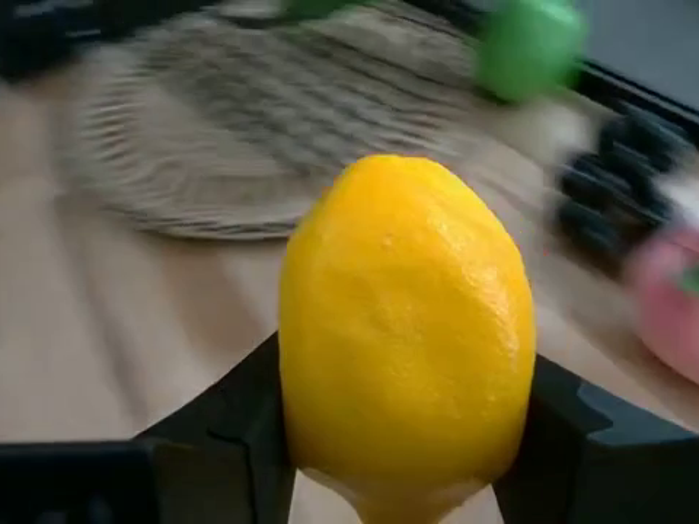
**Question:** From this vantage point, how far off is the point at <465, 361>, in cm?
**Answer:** roughly 7.1 cm

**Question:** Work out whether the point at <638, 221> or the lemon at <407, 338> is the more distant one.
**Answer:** the point at <638, 221>

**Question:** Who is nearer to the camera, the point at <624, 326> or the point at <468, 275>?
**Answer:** the point at <468, 275>

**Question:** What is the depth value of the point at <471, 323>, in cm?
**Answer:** roughly 7.1 cm

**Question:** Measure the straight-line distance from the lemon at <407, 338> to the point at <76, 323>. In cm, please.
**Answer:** roughly 27.3 cm

